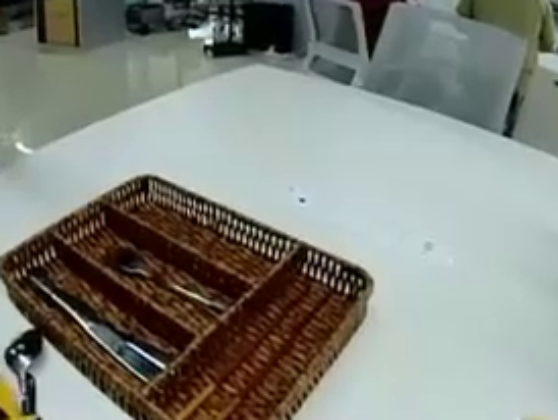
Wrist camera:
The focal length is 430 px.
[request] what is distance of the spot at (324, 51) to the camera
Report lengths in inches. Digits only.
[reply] 89
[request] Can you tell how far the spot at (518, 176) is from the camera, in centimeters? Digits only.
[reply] 79
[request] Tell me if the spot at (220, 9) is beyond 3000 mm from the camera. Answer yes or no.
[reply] Yes.
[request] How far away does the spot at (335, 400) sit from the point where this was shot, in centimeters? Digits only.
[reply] 37
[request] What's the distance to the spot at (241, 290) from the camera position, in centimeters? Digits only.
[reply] 44
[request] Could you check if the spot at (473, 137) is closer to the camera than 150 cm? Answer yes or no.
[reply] Yes.
